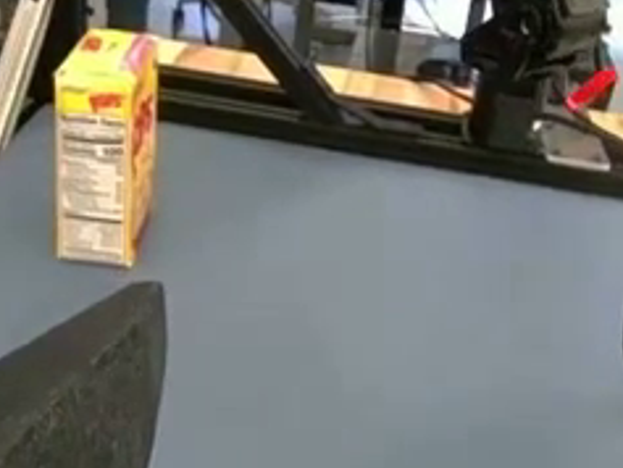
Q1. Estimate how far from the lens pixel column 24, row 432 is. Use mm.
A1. 68 mm.

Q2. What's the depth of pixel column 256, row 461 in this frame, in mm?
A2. 399 mm.

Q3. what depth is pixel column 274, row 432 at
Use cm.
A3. 41.7 cm.

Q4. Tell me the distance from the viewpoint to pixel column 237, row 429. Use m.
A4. 0.416 m.

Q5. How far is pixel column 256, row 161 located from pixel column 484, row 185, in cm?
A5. 18.0 cm.

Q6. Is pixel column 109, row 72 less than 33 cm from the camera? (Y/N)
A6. N.

